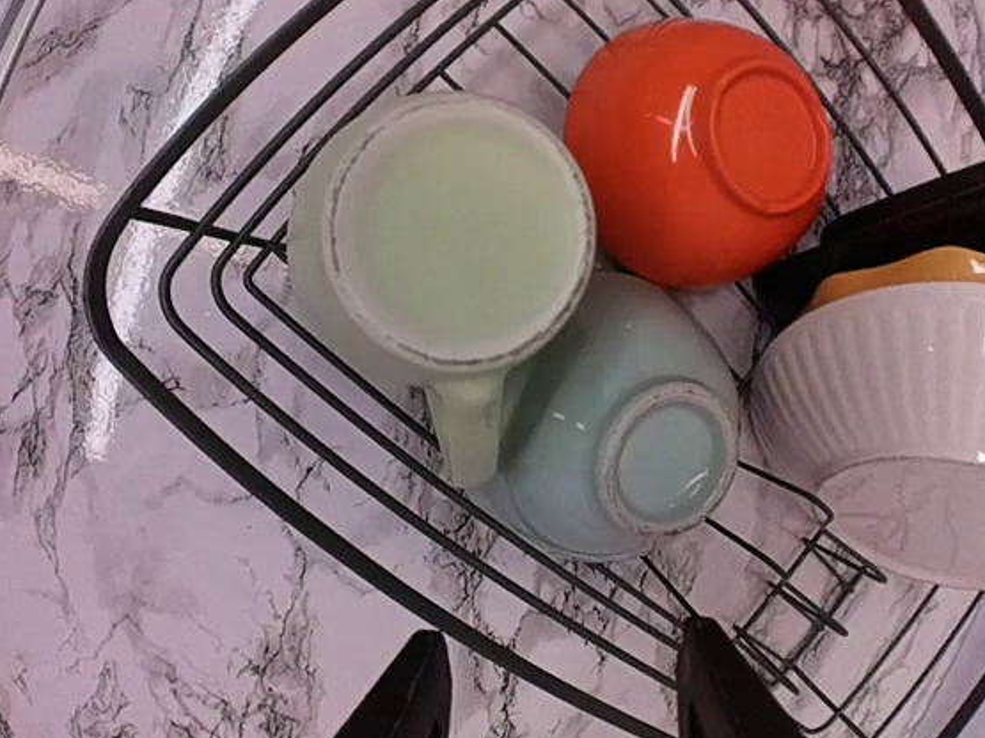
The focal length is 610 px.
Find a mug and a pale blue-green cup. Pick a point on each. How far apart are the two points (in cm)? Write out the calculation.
Mug: pixel (444, 226), depth ≈ 11.9 cm
Pale blue-green cup: pixel (622, 426), depth ≈ 18.3 cm
Gap in the image plane ≈ 6.4 cm
Depth gap = 18.3 − 11.9 = 6.4 cm
Total distance = √(gap in the image plane² + depth gap²) = √(6.4² + 6.4²) = 9.1 cm
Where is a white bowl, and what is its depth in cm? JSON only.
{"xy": [952, 414], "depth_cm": 16.3}
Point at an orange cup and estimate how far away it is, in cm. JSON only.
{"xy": [696, 128], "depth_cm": 19.0}
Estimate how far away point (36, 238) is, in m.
0.191
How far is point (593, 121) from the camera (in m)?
0.210
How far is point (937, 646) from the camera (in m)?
0.379
